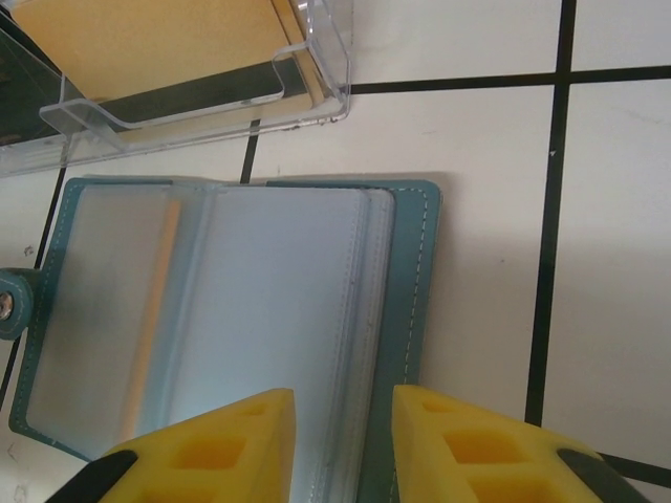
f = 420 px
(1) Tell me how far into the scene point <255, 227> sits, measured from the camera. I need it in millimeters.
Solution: 130 millimetres.
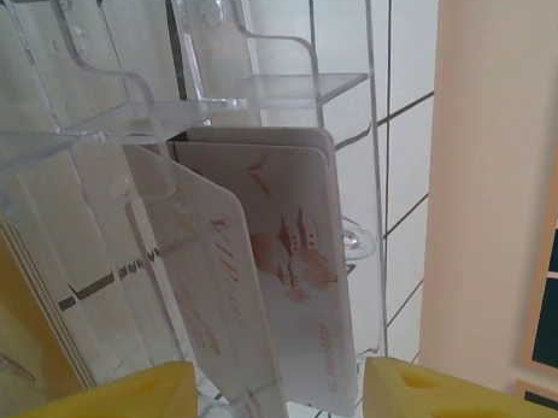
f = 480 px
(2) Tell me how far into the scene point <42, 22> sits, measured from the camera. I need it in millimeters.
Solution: 141 millimetres.
